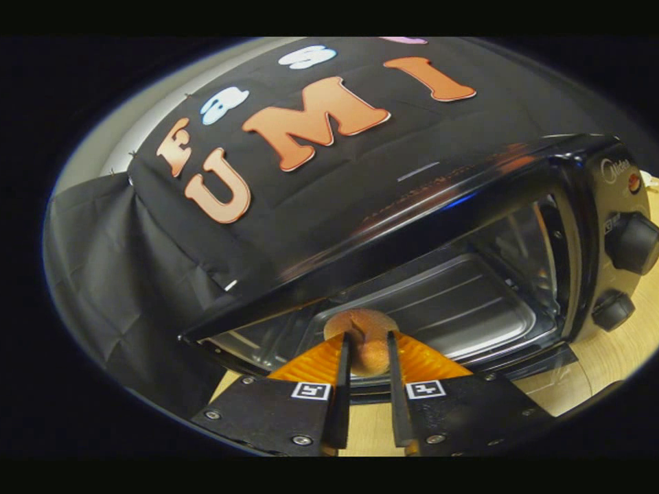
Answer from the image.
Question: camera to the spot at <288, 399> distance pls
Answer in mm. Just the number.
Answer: 62

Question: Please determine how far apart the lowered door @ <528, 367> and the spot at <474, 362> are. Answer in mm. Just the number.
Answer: 47

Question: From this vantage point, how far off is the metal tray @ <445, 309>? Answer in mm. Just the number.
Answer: 174

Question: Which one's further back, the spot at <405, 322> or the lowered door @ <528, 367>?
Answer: spot at <405, 322>

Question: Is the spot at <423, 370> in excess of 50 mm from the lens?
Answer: yep

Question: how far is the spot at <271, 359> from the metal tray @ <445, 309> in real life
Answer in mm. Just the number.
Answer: 211

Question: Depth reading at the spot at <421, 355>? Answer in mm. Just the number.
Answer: 94

